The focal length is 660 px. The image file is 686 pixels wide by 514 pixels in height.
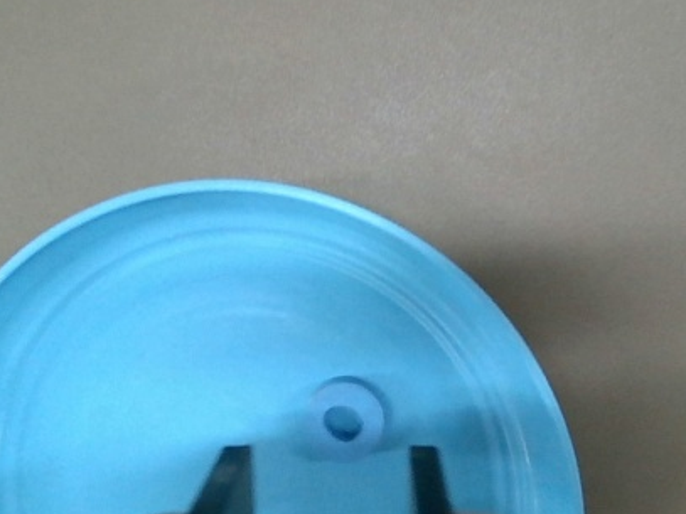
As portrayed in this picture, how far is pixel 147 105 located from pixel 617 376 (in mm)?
168

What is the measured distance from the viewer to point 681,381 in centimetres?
19.5

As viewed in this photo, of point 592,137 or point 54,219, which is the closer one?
point 592,137

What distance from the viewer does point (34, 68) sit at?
210 mm

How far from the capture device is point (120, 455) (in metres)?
0.21

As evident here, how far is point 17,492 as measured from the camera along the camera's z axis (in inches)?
8.33

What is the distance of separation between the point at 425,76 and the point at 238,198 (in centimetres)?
6.7

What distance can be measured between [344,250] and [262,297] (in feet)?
0.10

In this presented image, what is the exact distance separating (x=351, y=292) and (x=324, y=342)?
1.8 cm

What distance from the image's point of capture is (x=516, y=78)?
192mm

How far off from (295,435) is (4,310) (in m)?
0.10

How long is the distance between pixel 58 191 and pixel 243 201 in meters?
0.07

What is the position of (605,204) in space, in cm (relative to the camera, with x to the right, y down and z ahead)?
(7.9, -1.6, 19.3)

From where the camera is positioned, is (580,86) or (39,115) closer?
(580,86)

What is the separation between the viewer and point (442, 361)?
194mm

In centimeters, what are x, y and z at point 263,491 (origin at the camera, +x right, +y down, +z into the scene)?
(-2.5, 7.3, 20.8)

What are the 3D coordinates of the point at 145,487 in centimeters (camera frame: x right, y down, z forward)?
(-6.2, 7.3, 21.1)

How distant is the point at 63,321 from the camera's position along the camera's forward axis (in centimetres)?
20.6

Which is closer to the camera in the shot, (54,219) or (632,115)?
(632,115)

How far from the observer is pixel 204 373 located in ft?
0.68

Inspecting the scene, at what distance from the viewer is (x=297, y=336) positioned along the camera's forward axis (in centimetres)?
20.2
